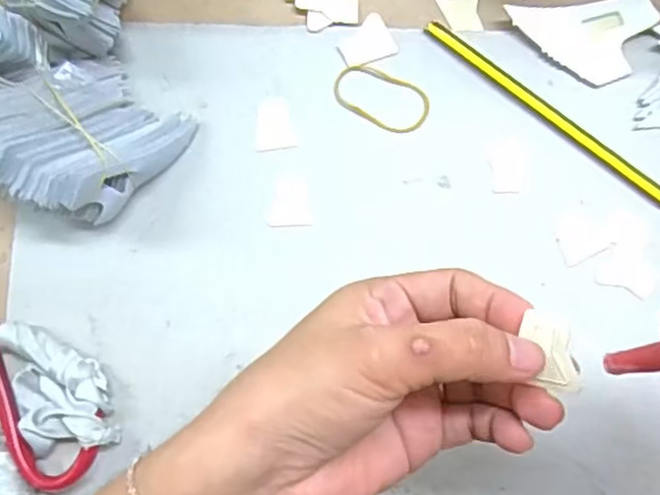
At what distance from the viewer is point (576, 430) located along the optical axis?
1.202 feet

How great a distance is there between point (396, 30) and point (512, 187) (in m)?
0.109

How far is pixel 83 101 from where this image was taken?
38.1cm

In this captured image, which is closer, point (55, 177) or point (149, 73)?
point (55, 177)

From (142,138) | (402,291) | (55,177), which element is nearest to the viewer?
(402,291)

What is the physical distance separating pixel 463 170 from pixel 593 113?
76 millimetres

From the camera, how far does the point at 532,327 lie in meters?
0.238

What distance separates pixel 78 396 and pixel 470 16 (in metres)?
0.300

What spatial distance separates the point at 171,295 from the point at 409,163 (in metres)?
0.152

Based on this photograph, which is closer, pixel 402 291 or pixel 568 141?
pixel 402 291

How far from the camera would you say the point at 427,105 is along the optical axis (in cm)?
39.1

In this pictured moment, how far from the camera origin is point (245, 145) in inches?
15.52

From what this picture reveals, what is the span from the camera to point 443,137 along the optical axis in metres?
0.389

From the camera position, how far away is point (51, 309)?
0.392 meters

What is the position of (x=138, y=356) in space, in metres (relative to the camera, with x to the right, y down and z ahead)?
(-0.107, 0.061, 0.385)

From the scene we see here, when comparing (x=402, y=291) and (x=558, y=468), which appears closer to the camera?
(x=402, y=291)

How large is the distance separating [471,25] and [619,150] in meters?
0.106

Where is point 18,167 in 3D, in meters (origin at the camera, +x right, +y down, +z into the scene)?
(-0.155, -0.040, 0.344)

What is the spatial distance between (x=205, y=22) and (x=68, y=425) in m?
0.239

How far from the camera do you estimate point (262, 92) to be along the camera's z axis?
39.8 centimetres

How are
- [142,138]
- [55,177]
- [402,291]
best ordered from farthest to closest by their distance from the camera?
1. [142,138]
2. [55,177]
3. [402,291]

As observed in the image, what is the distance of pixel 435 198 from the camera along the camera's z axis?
38.8 cm

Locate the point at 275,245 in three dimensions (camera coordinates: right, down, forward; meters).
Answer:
(-0.031, -0.001, 0.389)
